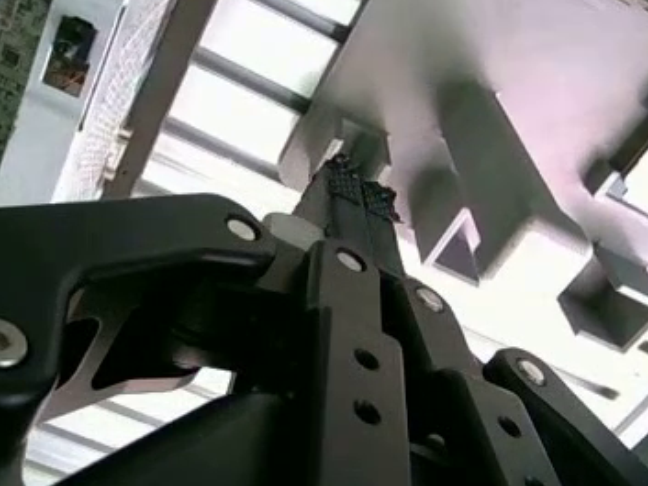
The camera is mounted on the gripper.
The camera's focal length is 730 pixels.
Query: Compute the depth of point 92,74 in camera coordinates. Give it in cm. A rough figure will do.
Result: 18
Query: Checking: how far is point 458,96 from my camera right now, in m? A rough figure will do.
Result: 0.36
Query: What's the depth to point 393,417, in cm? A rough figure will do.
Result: 9
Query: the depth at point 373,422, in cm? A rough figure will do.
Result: 8
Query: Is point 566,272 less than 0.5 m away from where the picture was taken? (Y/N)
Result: Y
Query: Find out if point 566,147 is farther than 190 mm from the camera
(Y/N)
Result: Y
